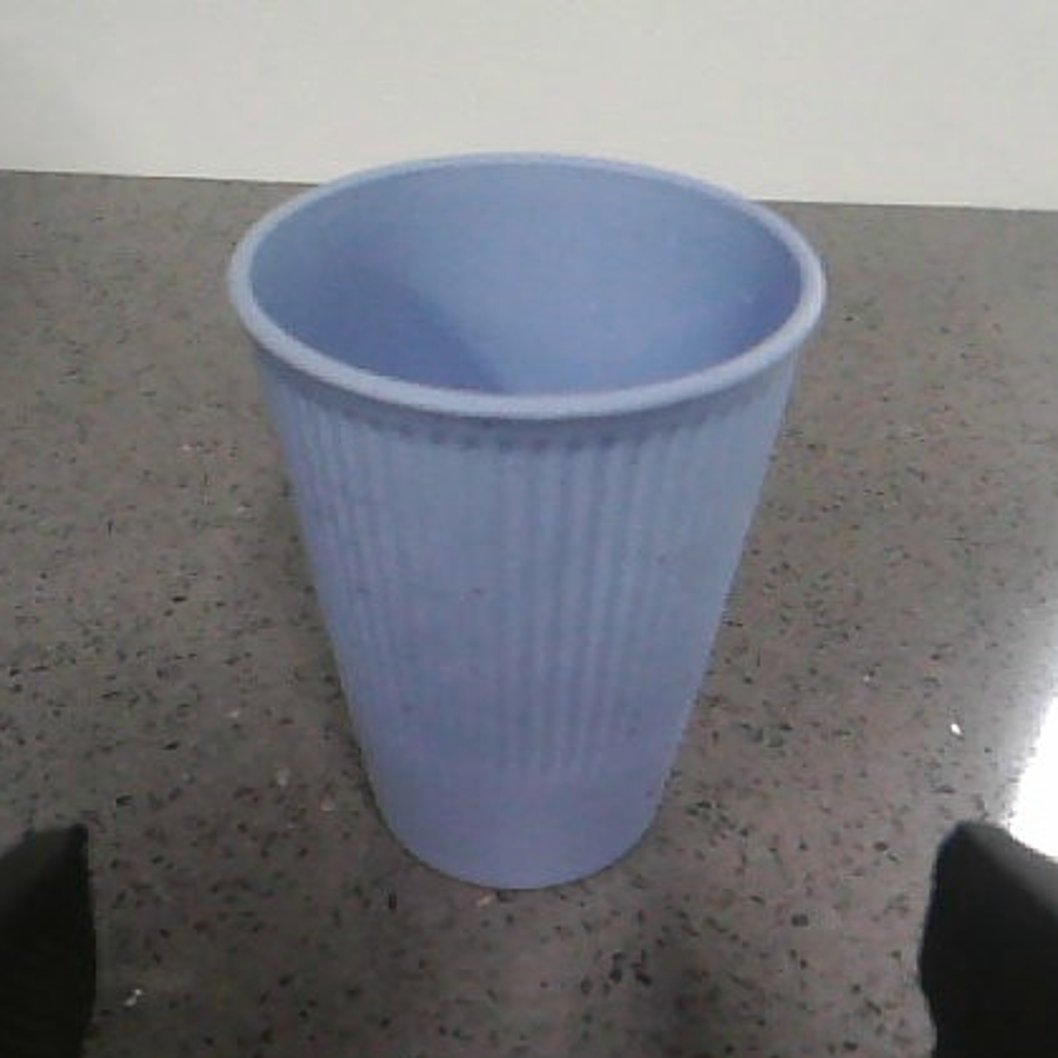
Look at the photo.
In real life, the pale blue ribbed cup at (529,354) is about 10.8 centimeters long.
